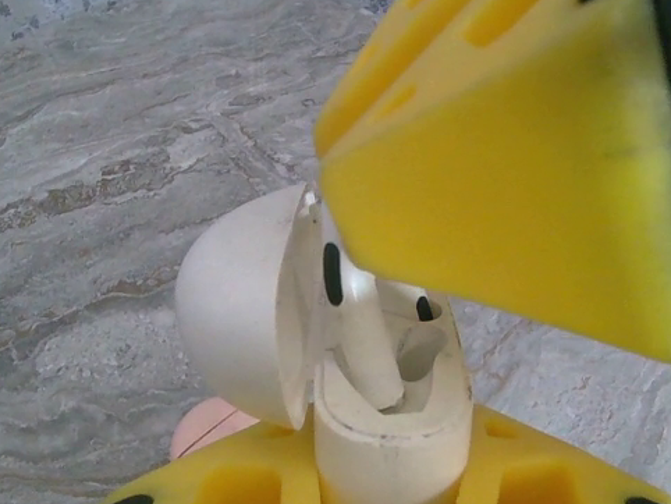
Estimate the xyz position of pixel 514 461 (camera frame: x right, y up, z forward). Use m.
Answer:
(0.023, -0.027, 0.068)

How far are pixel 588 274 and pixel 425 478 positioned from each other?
0.103ft

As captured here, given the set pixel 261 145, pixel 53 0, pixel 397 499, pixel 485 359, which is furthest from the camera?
pixel 53 0

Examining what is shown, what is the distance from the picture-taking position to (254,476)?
0.071 m

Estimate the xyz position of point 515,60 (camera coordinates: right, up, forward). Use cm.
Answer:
(1.3, 1.4, 3.7)

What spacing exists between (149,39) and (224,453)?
1.823 feet

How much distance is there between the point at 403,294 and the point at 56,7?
62.2 centimetres

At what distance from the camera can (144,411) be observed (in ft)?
0.908

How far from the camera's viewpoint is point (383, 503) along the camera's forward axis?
0.064 m

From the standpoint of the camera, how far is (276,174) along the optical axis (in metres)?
0.416

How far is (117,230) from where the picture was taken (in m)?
0.360

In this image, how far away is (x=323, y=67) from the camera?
0.544 m

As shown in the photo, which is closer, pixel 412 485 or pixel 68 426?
pixel 412 485

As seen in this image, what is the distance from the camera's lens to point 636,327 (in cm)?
4.6

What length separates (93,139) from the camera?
1.392ft

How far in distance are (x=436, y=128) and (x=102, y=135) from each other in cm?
43.3

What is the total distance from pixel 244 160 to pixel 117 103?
12.7 cm

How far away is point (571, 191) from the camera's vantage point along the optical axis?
0.135 ft

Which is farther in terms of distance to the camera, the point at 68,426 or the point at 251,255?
the point at 68,426

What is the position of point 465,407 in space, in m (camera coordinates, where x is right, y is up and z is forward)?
(0.016, -0.019, 0.066)

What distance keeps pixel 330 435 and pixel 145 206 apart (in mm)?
343

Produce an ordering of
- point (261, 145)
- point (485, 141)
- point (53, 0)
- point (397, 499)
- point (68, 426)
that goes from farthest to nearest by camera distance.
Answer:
point (53, 0) > point (261, 145) > point (68, 426) > point (397, 499) > point (485, 141)

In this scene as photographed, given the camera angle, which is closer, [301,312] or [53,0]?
[301,312]
